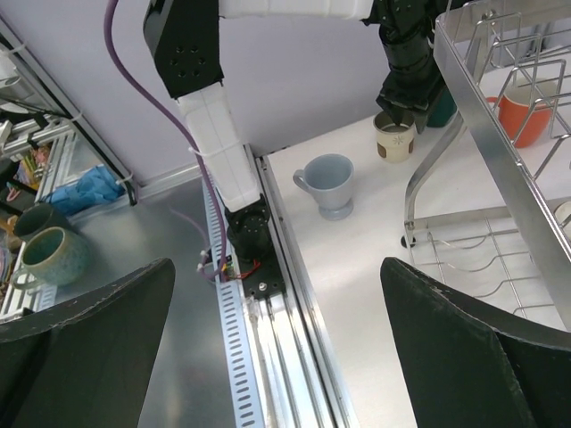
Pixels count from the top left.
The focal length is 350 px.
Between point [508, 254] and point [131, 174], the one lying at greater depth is point [131, 174].
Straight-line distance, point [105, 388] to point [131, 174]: 798 mm.
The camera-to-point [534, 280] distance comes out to 490 mm.
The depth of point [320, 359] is 501 mm.
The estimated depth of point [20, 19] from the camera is 557 mm.
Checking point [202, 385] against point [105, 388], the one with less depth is point [105, 388].
